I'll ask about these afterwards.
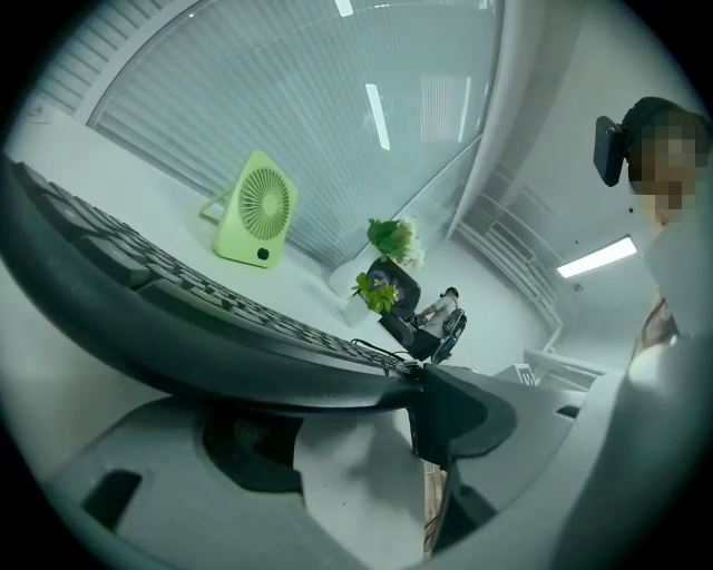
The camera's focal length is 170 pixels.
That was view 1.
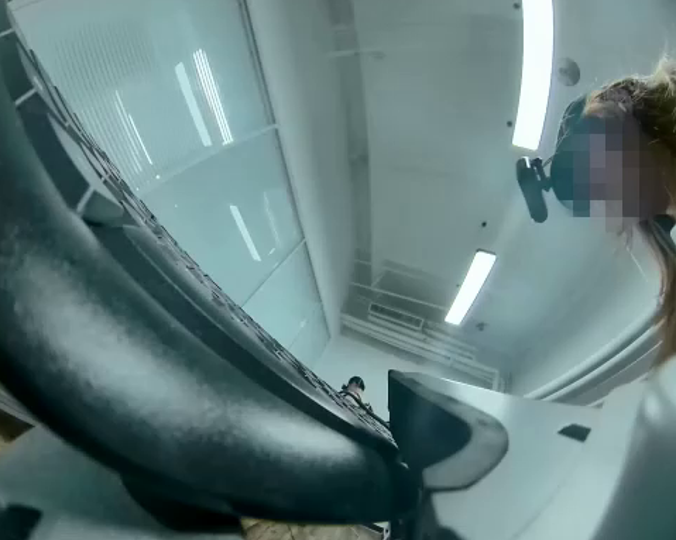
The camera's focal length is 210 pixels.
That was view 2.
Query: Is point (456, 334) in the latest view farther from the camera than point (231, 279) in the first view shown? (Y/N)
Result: Y
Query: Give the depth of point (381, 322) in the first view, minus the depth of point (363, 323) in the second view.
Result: -220cm
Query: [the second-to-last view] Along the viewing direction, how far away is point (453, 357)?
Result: 251cm
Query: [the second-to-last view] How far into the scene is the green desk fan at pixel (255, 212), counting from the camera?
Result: 21cm
